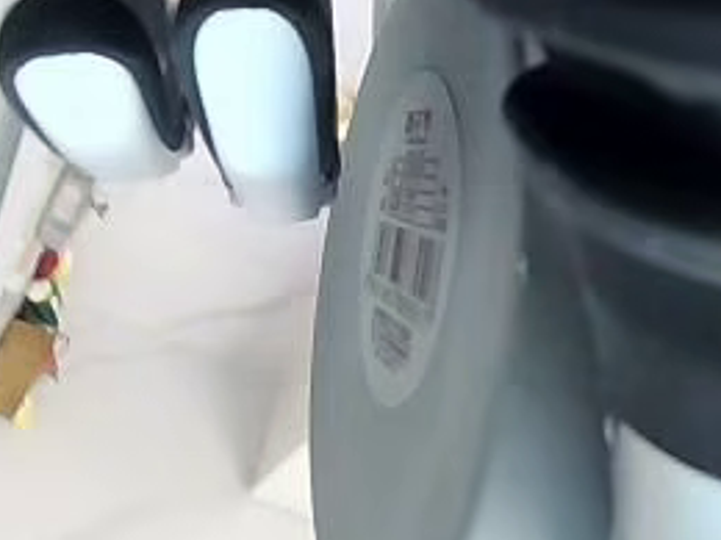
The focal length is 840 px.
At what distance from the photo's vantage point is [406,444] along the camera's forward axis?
98 millimetres

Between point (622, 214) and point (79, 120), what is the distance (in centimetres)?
8.4

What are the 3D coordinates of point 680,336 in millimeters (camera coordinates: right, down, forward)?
(24, 5, 61)

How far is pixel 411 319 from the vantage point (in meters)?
0.100

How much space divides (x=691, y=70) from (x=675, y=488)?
1.40 inches

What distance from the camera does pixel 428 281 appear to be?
0.096 meters

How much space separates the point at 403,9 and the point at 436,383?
0.170 feet

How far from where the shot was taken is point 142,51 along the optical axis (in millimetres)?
112

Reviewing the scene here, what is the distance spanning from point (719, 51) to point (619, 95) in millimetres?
10

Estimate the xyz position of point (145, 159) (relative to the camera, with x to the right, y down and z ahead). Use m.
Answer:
(-0.031, -0.017, 0.125)

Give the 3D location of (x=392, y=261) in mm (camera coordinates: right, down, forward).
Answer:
(4, -1, 107)

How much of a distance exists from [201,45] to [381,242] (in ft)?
0.113

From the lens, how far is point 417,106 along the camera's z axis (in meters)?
0.102

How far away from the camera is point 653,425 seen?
0.223 feet

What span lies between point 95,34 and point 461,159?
0.052 metres

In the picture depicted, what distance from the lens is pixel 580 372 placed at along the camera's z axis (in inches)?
3.02

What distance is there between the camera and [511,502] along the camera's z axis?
0.081m

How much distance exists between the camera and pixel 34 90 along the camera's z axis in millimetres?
112
